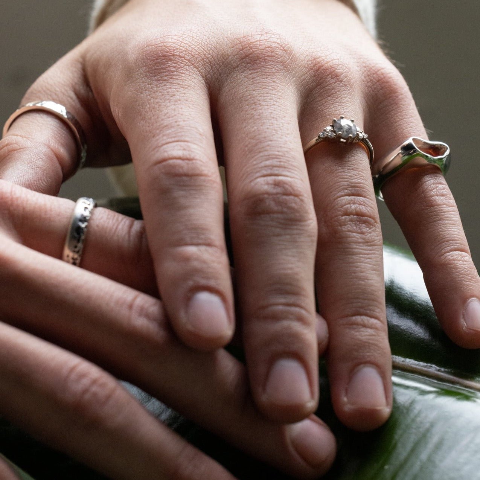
the gemstone ring seen at <342, 136> observed depth = 8 inches
the ring seen at <411, 160> distance from viewpoint = 8 inches
range to point <169, 120> = 7 inches
distance the gemstone ring seen at <342, 136> to the ring seen at <411, 160> = 1 inch
the textured silver band seen at <78, 230> z-depth = 7 inches
camera depth of point <438, 303> = 8 inches
estimated depth of point <158, 63> = 8 inches
